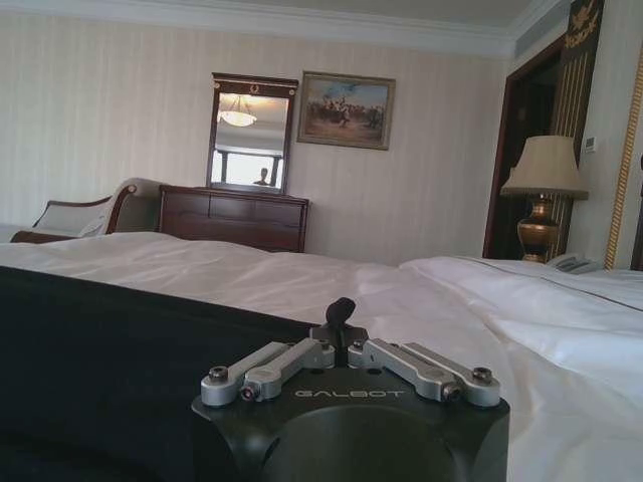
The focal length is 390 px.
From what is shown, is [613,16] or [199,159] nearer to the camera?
[613,16]

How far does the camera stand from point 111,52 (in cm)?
343.2

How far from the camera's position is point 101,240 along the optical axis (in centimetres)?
122.9

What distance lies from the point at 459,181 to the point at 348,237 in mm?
1100

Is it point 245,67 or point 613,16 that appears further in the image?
point 245,67

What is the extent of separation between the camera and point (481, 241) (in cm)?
350.1

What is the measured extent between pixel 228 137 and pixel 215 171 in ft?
1.048

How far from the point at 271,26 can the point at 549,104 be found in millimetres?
2401

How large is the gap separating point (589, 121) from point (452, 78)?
4.757 feet

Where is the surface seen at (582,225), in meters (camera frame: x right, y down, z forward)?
(1.477, -0.108, 2.177)

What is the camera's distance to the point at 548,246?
2158mm

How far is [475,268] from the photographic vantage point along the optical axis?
103.8cm

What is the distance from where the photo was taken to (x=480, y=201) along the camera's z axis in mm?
3475

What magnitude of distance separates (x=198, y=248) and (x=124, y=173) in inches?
108.70

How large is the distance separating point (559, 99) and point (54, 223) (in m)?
4.003

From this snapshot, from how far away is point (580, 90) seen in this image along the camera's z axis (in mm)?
2286

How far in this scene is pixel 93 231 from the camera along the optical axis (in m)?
2.884

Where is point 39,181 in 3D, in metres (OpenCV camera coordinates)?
(-2.514, -0.576, 3.530)

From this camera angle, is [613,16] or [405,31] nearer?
[613,16]

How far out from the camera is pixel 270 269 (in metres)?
1.008

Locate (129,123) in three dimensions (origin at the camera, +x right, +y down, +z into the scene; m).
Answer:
(-1.675, -1.086, 3.480)
